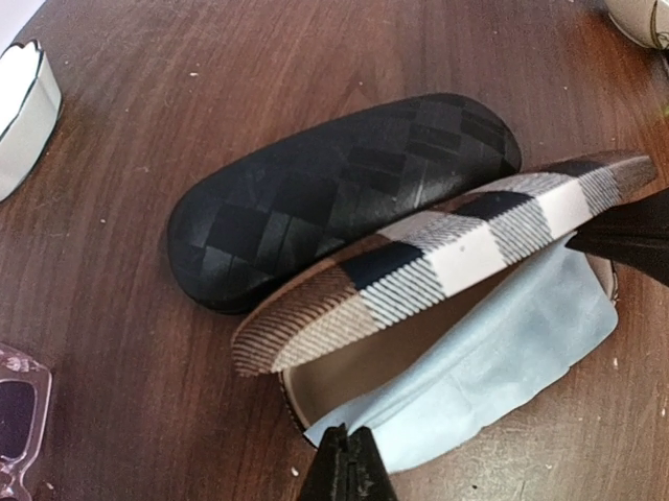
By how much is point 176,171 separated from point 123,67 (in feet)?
0.394

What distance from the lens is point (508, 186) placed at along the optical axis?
89 millimetres

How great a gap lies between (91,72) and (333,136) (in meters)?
0.223

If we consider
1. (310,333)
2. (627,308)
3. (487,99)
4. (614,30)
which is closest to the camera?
(310,333)

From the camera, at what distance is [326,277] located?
3.18 inches

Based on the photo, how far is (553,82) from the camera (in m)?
0.188

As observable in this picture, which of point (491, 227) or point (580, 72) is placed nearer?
point (491, 227)

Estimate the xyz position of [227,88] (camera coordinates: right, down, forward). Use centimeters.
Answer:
(-7.0, -10.3, 18.5)

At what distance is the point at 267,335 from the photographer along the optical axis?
7.3cm

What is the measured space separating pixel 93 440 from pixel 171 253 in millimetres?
113

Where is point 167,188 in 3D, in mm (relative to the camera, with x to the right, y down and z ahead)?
(-93, -38, 167)

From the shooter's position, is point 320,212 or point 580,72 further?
point 580,72

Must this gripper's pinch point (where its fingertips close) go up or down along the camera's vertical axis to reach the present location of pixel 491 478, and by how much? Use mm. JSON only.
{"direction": "down", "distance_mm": 46}

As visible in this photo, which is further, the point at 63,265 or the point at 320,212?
the point at 63,265

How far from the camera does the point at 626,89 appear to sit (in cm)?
19.1

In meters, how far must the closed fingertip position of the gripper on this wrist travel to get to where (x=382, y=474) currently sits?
0.028

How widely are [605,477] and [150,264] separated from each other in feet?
0.857

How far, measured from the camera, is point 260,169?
131 mm

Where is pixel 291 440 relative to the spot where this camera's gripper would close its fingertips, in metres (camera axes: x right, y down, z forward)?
(-0.024, 0.024, 0.043)

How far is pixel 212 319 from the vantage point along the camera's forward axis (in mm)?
150

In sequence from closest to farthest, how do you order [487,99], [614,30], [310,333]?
[310,333] < [487,99] < [614,30]

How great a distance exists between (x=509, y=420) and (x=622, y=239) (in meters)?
0.093

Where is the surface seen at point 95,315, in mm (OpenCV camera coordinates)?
(-129, 28, 150)

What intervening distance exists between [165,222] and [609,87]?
31.2 cm

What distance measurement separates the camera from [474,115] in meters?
0.139

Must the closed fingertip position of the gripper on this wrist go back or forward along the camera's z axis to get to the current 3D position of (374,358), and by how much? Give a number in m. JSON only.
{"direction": "forward", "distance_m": 0.029}

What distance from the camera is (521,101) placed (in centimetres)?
18.2
